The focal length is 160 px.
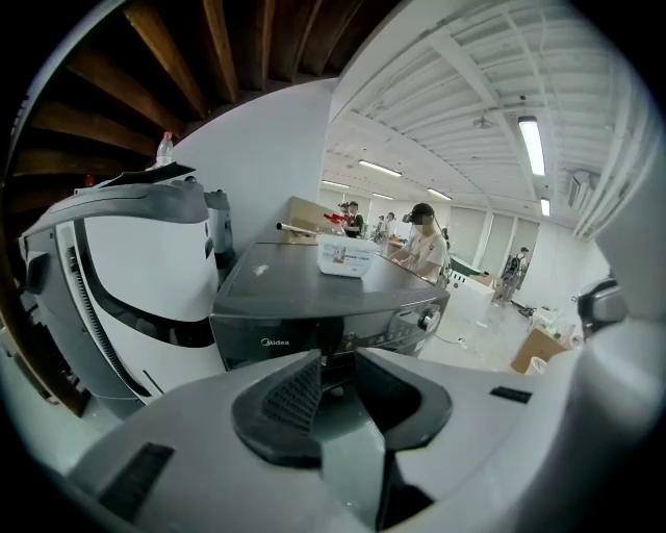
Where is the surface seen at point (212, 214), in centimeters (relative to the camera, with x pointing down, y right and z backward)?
(-34.9, -77.1, -81.0)

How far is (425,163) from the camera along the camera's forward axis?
2868 millimetres

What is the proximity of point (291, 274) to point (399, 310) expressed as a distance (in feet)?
0.877

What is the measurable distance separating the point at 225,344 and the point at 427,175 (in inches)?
192.24

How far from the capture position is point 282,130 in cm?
112.1

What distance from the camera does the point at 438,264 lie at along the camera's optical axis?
1063mm

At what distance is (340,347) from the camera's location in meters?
0.284

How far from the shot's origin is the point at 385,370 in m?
0.070

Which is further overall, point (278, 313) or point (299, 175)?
point (299, 175)

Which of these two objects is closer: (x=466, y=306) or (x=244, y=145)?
(x=244, y=145)

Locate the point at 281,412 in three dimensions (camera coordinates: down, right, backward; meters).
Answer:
(0.080, -0.031, -0.068)

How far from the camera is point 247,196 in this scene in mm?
1247

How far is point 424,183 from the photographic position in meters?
4.080

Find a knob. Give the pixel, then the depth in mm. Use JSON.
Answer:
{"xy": [424, 322], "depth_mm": 371}

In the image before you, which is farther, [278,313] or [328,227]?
[328,227]

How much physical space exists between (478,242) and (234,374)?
6072mm

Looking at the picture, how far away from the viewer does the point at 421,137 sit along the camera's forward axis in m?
1.981

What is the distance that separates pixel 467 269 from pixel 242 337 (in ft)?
18.326
